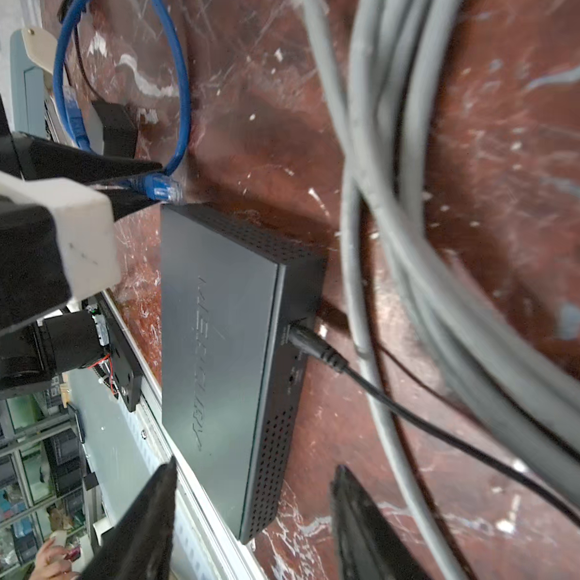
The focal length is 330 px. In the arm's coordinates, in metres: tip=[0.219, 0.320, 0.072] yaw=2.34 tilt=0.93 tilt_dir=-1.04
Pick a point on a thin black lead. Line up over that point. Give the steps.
Thin black lead: pixel (318, 352)
Going straight down, the gripper lands at: (366, 398)
Error right in the image: about -0.012 m
Error up in the image: about 0.020 m
Image right, in the arm's axes = (cos(yaw), sin(yaw)) = (cos(2.34), sin(2.34)) = (-0.696, 0.718)
Image up, in the arm's axes = (-sin(yaw), cos(yaw)) = (-0.718, -0.696)
Move = error right * image right + error up * image up = -0.012 * (-0.696, 0.718) + 0.020 * (-0.718, -0.696) = (-0.006, -0.023) m
Goal = tip + move = (0.219, 0.320) + (-0.006, -0.023) = (0.213, 0.297) m
Length of the move = sqrt((-0.006)^2 + (-0.023)^2) = 0.024 m
Lined up to begin with (within 0.02 m)? 0.024 >= 0.02, so no
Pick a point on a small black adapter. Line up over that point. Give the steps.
Small black adapter: pixel (113, 131)
Going straight down, the gripper lands at: (366, 398)
Error right in the image: about -0.207 m
Error up in the image: about 0.115 m
Image right, in the arm's axes = (cos(yaw), sin(yaw)) = (cos(2.34), sin(2.34)) = (-0.696, 0.718)
Image up, in the arm's axes = (-sin(yaw), cos(yaw)) = (-0.718, -0.696)
Move = error right * image right + error up * image up = -0.207 * (-0.696, 0.718) + 0.115 * (-0.718, -0.696) = (0.062, -0.229) m
Goal = tip + move = (0.219, 0.320) + (0.062, -0.229) = (0.281, 0.091) m
Length of the move = sqrt(0.062^2 + (-0.229)^2) = 0.237 m
Lined up to begin with (within 0.02 m)? 0.237 >= 0.02, so no
